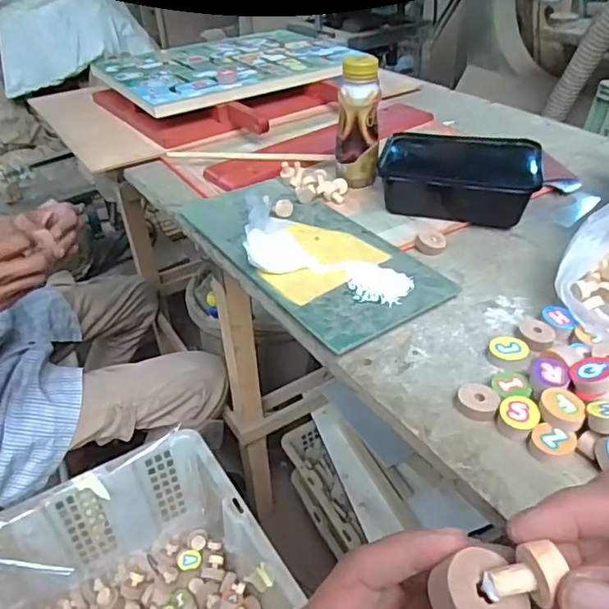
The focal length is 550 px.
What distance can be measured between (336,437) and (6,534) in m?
0.537

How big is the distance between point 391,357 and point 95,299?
2.651ft

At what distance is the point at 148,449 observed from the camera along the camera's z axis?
768 millimetres

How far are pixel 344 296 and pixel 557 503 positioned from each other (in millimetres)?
335

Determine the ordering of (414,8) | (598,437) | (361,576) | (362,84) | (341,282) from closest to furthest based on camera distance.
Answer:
1. (361,576)
2. (598,437)
3. (341,282)
4. (362,84)
5. (414,8)

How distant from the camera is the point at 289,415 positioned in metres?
1.020

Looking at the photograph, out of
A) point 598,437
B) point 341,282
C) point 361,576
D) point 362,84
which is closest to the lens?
point 361,576

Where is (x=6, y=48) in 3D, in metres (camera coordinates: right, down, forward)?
(-0.985, -0.849, 1.829)

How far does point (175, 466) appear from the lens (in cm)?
80.3

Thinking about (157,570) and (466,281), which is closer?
(466,281)

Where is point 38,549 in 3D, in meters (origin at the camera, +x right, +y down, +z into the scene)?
(-0.356, 0.329, 0.741)

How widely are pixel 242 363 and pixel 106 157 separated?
1.221 ft

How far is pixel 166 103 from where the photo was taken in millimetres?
797

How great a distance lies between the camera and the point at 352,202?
664 millimetres

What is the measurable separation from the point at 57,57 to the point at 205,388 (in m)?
1.505

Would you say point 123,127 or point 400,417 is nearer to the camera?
point 400,417

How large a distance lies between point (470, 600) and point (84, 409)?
76.9 centimetres

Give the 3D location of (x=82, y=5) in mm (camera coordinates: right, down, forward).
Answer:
(-738, -995, 1837)

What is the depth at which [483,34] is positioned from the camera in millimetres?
2204

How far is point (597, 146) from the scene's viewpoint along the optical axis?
807mm

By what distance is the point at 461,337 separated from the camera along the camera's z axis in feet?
1.560

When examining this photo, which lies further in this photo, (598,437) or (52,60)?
(52,60)

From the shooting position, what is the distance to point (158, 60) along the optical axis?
0.979 metres
